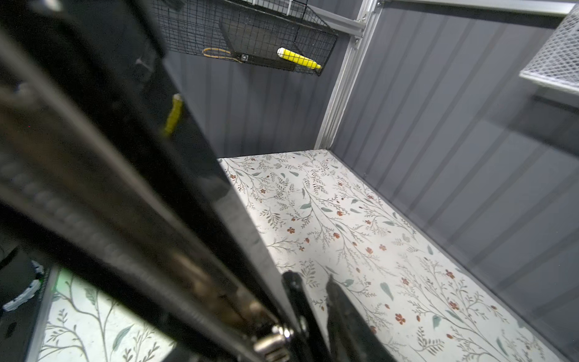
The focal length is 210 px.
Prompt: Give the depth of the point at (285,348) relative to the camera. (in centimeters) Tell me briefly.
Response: The depth of the point at (285,348) is 6.3 centimeters.

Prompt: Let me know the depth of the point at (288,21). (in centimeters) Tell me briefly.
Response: Relative to the camera, the point at (288,21) sits at a depth of 51.1 centimeters.

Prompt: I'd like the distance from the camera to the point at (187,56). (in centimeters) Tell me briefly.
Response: The point at (187,56) appears at a camera distance of 46.7 centimeters.

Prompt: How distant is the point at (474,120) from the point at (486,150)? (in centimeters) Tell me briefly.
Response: The point at (486,150) and the point at (474,120) sit about 6.7 centimeters from each other.

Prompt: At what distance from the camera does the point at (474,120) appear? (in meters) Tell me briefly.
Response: The point at (474,120) sits 0.477 meters from the camera.

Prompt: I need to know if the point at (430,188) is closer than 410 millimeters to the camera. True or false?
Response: False

